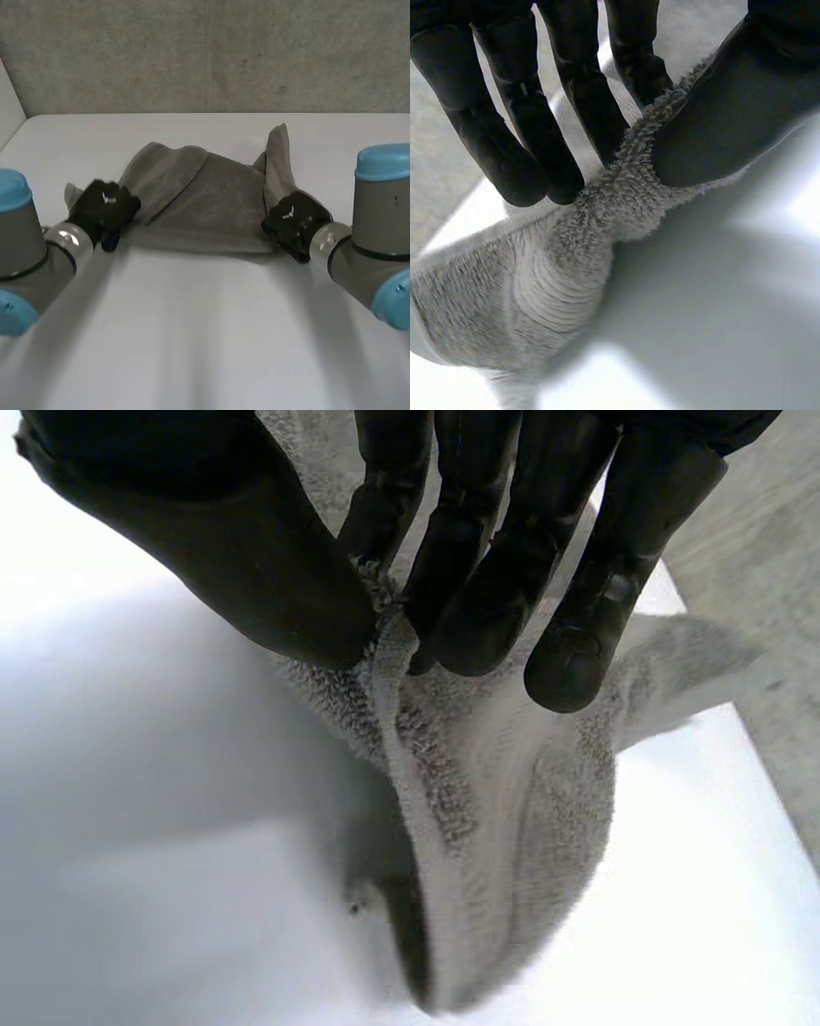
Tell me which of the spot at (763, 923) and the spot at (815, 889) sits nearer to the lens. Reply in plain English.
Answer: Between the spot at (763, 923) and the spot at (815, 889), the lens is nearest to the spot at (763, 923).
Would the spot at (297, 816) be farther from the viewpoint than the spot at (736, 931)? (Y/N)
Answer: N
The spot at (194, 614) is how far from the camera? No need to be exact. Reply in plain English.
Answer: Seen from the camera, the spot at (194, 614) lies at a depth of 161mm.
